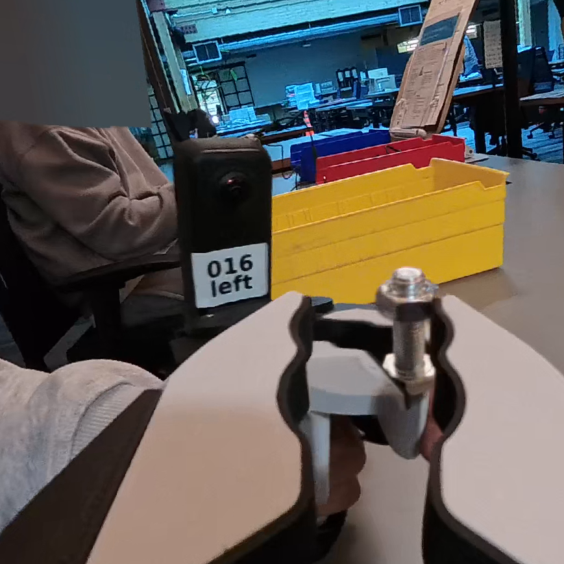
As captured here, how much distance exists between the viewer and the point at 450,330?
10.9 cm

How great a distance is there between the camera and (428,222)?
1.707ft

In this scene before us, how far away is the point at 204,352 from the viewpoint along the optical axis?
0.354 ft

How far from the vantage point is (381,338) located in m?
0.189

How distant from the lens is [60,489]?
0.079 m

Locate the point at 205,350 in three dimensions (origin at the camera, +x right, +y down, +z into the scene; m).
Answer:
(-0.014, 0.015, 0.109)

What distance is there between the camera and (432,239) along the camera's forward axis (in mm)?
527

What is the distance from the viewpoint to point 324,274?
20.75 inches

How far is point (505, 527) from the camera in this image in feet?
0.208

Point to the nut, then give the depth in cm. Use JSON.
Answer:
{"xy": [408, 290], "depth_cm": 14.1}
